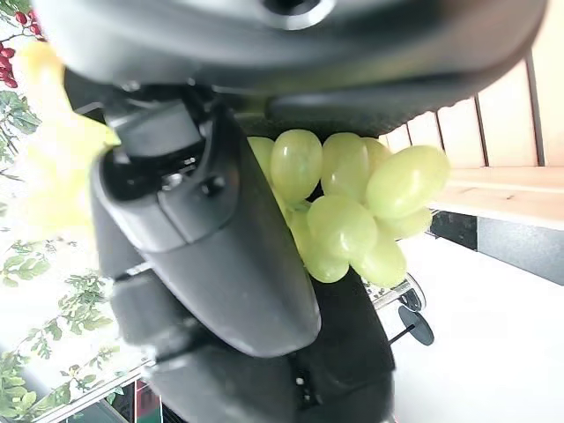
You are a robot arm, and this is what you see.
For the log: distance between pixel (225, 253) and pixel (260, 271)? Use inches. About 0.5 inches, straight-line.
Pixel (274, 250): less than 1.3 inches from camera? nope
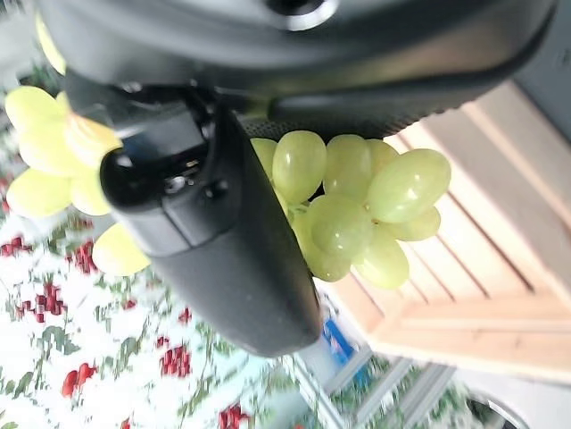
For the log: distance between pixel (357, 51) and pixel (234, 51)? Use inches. About 0.8 inches, straight-line.
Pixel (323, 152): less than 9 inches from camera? yep
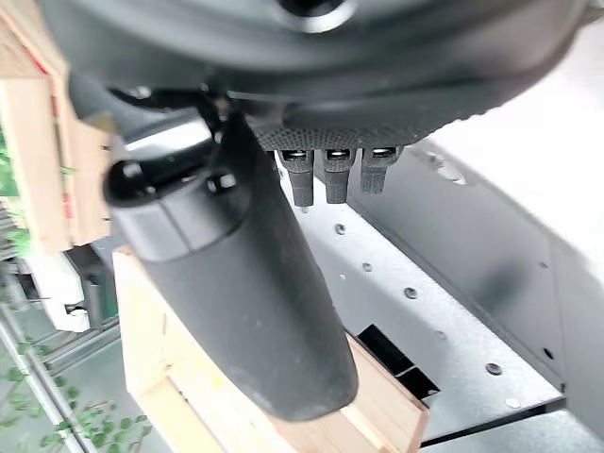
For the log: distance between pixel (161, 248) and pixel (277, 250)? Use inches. About 1.1 inches, straight-line.
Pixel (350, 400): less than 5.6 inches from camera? yep
